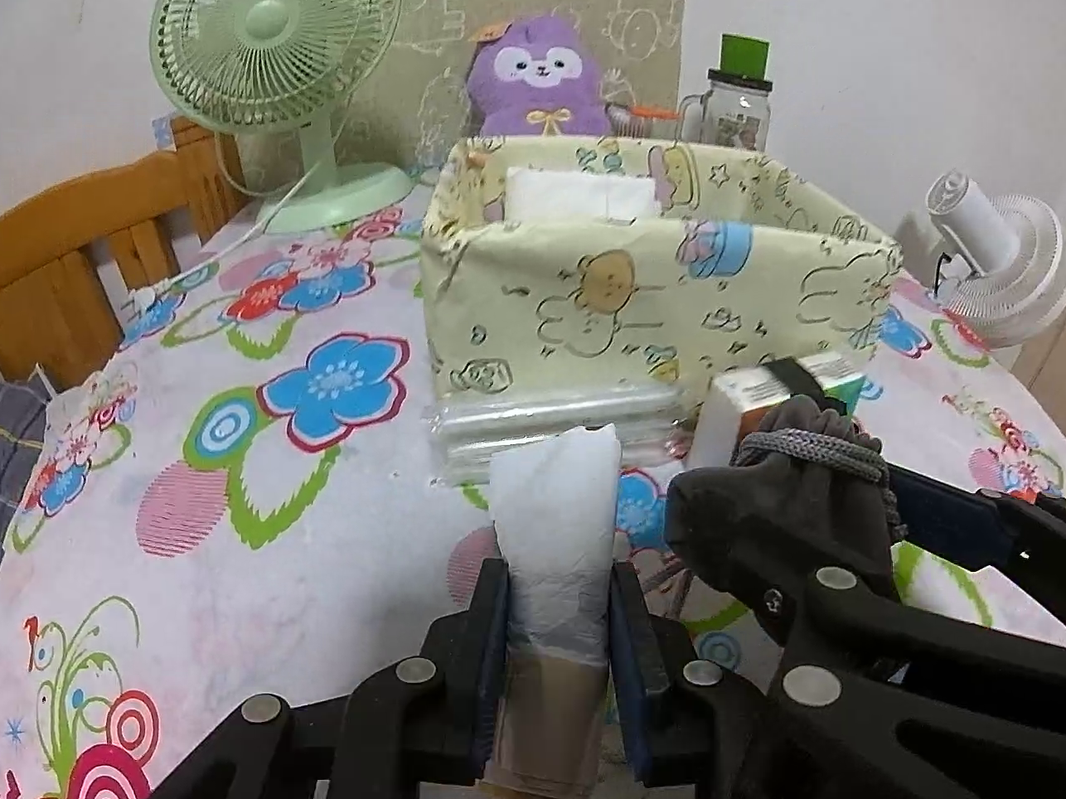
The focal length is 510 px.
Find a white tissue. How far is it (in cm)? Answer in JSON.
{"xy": [553, 490], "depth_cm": 12.2}
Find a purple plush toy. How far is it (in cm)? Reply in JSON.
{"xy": [535, 82], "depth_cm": 42.2}
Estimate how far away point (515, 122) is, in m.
0.434
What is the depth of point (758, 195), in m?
0.279
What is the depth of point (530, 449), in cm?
12.8
